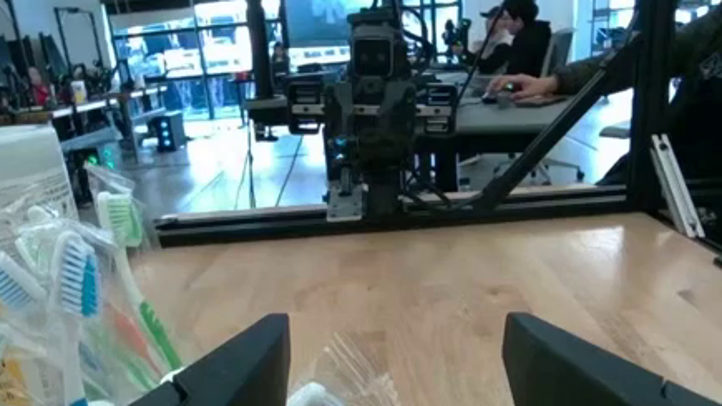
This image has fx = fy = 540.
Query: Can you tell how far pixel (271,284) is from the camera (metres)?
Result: I'd estimate 0.608 metres.
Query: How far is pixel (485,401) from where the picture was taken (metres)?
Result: 0.376 metres.
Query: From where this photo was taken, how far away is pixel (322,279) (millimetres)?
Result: Estimated at 612 millimetres.
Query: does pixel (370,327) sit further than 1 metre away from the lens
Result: No.
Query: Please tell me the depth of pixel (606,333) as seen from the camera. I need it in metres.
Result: I'd say 0.451 metres.
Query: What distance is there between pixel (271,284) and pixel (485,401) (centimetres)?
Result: I get 30.4 centimetres.
